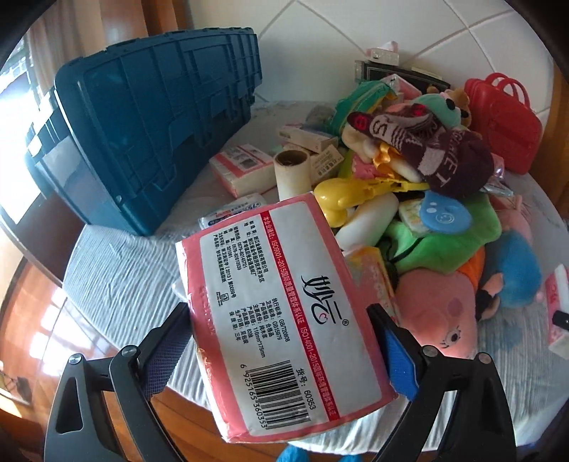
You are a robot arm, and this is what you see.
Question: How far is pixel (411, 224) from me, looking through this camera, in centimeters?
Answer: Its depth is about 18.8cm.

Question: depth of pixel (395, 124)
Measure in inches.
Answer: Depth: 6.7in.

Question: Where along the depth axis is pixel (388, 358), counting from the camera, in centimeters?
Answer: Depth: 7.8cm.

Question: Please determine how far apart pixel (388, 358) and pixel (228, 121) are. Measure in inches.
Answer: Around 19.2in, point to point.

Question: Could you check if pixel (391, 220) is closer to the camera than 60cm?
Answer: yep

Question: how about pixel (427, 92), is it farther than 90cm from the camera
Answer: nope

